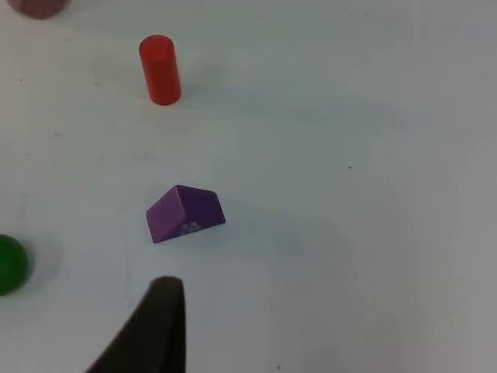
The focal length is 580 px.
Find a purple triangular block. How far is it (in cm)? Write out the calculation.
Pixel: (184, 213)
Edges: (147, 220), (218, 199)
Size in the image = sqrt((218 - 147)^2 + (220 - 199)^2) = 74 px
Actual size: about 5.8 cm
Depth = focal length * actual size / size in the image = 580 * 5.8 / 74 = 45.5 cm
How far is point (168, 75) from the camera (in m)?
0.488
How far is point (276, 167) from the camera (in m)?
0.477
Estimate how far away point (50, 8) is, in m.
0.578
